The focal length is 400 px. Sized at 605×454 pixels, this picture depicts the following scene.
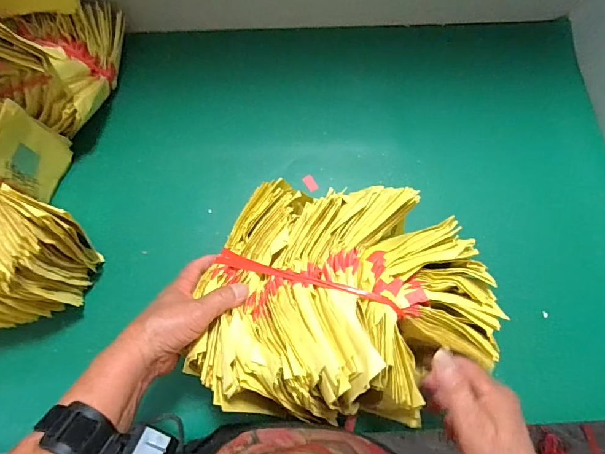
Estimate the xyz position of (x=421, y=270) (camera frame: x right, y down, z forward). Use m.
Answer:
(0.117, 0.043, 0.390)

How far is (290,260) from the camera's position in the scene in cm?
39.6

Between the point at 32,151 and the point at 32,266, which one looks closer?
the point at 32,266

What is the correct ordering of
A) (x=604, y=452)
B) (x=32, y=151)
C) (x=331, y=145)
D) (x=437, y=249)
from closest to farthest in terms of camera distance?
1. (x=437, y=249)
2. (x=32, y=151)
3. (x=331, y=145)
4. (x=604, y=452)

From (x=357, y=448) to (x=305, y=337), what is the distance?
10.5 centimetres

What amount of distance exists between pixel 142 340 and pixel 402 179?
15.73 inches

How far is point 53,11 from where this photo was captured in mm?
506

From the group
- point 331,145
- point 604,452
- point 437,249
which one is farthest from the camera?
point 604,452

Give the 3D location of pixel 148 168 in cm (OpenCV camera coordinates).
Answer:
(-22.4, -8.6, 58.1)

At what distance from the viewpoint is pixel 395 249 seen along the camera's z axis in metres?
0.393

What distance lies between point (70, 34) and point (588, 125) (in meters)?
0.749

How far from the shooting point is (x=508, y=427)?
0.311 m

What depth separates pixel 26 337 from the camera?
0.498m

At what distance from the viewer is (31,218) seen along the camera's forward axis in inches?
15.83

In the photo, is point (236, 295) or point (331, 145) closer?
point (236, 295)

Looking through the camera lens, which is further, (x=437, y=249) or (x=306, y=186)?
(x=306, y=186)

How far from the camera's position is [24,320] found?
464 millimetres

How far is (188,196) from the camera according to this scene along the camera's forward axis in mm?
568

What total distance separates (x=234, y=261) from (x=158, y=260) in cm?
16.2

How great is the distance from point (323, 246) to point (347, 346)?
0.325 feet

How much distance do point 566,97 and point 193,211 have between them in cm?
59.9

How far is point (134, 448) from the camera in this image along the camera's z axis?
304 millimetres

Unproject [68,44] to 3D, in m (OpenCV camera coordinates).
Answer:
(-0.311, -0.243, 0.532)
